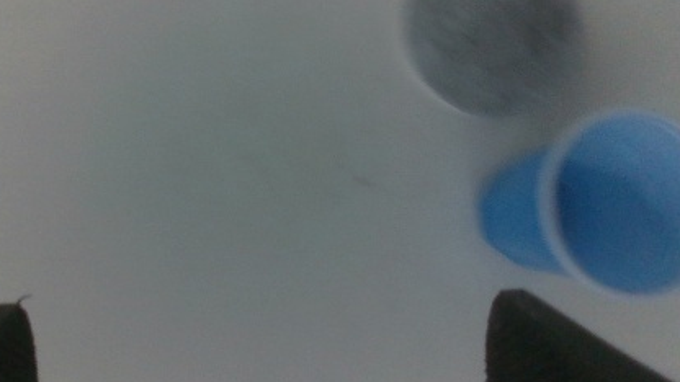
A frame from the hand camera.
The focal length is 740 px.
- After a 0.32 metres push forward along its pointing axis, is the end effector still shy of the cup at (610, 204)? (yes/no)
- No.
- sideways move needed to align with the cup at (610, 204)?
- 0.15 metres right.
